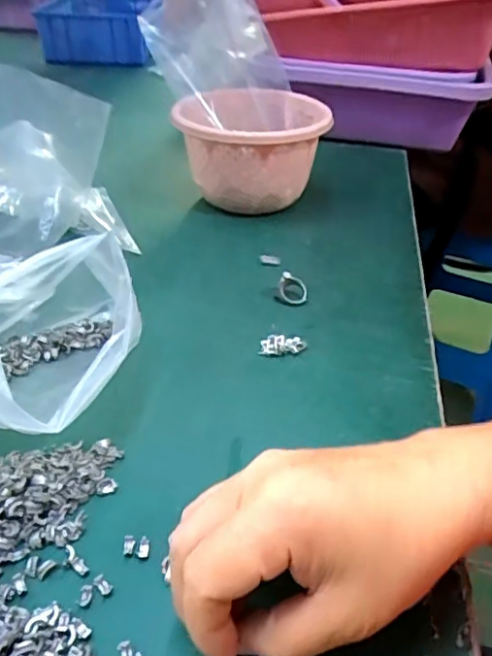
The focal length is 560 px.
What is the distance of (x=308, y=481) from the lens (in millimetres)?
197

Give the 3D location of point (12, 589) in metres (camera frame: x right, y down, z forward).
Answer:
(-0.102, 0.114, 0.243)

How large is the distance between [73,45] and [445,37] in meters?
0.68

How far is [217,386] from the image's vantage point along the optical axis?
36.0cm

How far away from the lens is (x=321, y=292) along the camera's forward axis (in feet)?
1.48

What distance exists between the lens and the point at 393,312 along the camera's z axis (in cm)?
42.9

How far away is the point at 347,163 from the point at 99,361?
476 millimetres

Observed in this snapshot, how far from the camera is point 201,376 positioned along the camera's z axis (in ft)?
1.21

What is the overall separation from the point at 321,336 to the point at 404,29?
0.42 m

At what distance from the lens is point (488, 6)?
565 millimetres

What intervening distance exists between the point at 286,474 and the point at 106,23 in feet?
3.35

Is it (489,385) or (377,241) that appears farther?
(489,385)

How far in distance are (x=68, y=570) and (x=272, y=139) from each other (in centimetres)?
36.8

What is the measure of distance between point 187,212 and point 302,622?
0.42m

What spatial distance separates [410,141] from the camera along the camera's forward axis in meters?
0.69

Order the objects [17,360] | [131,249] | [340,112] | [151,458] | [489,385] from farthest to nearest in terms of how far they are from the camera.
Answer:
[489,385] > [340,112] > [131,249] > [17,360] > [151,458]

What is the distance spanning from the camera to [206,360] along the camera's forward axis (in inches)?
15.00

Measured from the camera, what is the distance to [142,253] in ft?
1.62

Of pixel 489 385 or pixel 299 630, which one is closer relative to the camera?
pixel 299 630

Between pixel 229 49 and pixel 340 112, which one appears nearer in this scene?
pixel 340 112

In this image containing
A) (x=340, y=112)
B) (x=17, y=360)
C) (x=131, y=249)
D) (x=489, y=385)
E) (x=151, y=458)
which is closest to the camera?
(x=151, y=458)

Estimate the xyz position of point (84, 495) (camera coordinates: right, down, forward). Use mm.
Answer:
(-82, 85, 284)

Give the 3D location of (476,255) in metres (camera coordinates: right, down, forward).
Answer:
(0.466, -0.146, 1.140)
